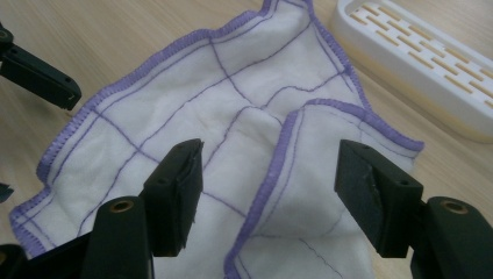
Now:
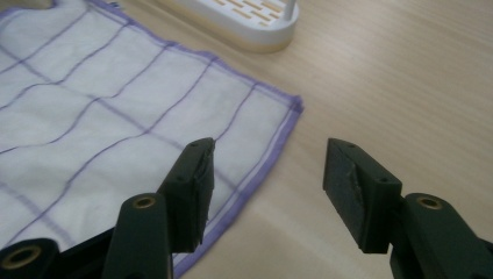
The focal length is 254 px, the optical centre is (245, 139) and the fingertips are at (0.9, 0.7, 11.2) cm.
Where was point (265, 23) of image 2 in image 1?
[492, 104]
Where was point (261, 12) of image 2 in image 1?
[482, 84]
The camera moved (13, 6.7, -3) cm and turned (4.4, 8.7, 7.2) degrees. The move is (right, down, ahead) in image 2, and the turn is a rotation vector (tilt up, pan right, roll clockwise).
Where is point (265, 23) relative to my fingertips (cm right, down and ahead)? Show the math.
Match in image 1: (492, 104)
Lens distortion: small
Corrected for the turn = (492, 104) rotated by (-4.4, -8.7, -7.2) degrees = (420, 102)
Shift in x = 420 - 265 = 155 px
Pixels from centre = 420 - 245 = 175 px
Depth = (focal length * move right - pixels from centre * move ahead) / shift = (254 * 13 - 175 * (-3)) / 155 = (3302 - (-525)) / 155 = 3827 / 155 = 24.7 cm
Right of the camera = (x - centre x) * depth / focal length = (265 - 245) * 24.7 / 254 = 1.9 cm
Down from the camera = (y - centre y) * depth / focal length = (23 - 139) * 24.7 / 254 = -11.3 cm
From the fingertips = (right, down, depth) - fingertips = (1.9, -11.3, 24.7) - (0.9, 0.7, 11.2) = (1.0, -12.0, 13.5) cm
Between the fingers? no
